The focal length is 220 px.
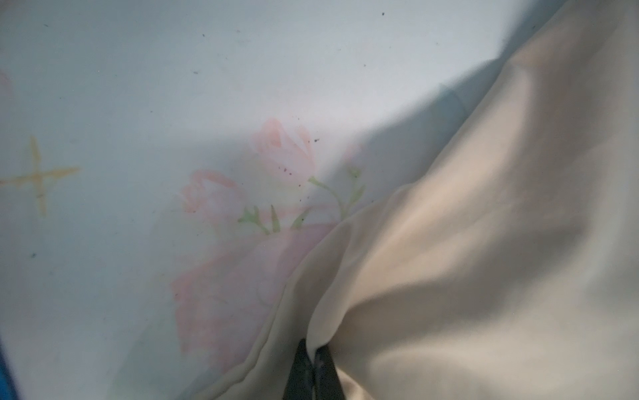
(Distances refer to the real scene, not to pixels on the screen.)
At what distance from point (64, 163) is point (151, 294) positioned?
6.1 cm

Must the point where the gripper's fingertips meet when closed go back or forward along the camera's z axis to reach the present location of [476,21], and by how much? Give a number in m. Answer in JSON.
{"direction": "forward", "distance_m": 0.019}

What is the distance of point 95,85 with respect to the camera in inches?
3.67

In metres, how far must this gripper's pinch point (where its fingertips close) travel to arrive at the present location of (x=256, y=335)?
0.023

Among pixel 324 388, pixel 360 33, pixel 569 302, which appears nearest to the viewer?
pixel 324 388

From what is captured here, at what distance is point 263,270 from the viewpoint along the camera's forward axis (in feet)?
0.319

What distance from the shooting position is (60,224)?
89 mm

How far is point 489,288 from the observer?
90mm

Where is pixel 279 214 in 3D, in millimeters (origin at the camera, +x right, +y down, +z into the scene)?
(-14, 0, 99)

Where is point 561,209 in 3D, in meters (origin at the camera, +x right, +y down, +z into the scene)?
(0.106, -0.003, 0.095)

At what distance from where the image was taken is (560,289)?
0.087 meters

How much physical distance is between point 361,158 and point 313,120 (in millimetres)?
28

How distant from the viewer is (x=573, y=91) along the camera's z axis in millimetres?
105

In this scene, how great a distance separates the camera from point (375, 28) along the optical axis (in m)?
0.108

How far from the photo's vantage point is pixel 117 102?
3.70 inches

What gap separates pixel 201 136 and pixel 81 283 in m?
0.073

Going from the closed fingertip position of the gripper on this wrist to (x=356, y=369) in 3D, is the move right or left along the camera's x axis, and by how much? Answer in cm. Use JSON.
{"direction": "right", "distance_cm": 2.0}

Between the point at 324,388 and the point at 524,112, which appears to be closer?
the point at 324,388

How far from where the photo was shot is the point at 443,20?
0.112 meters

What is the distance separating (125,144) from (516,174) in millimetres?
171

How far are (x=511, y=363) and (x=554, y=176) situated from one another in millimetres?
77

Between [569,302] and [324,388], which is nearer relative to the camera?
[324,388]

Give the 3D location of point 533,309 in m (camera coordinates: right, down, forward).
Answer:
(0.086, 0.034, 0.086)

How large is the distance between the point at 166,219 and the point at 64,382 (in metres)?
0.069

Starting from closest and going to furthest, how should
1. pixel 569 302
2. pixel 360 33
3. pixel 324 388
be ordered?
1. pixel 324 388
2. pixel 569 302
3. pixel 360 33

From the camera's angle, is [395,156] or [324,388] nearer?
[324,388]

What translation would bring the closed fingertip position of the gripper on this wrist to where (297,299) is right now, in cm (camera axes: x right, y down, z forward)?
(-0.5, -1.7, 0.2)
